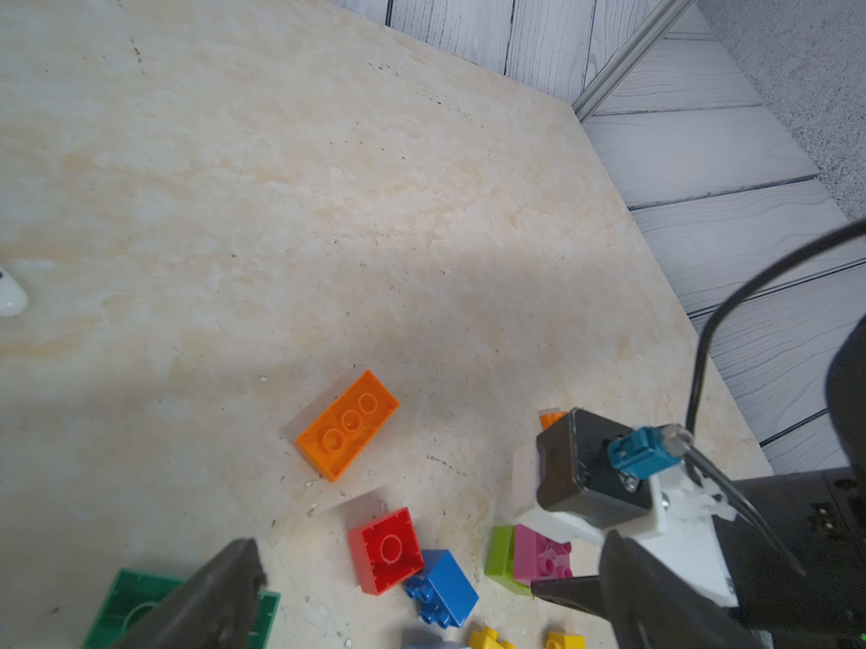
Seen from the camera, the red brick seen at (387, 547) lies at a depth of 7.8 in.
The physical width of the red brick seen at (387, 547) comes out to 1.4 in.
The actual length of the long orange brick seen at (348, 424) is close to 2.5 in.
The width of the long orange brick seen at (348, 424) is 1.2 in.
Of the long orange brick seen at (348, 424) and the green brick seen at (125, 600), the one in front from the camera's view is the green brick.
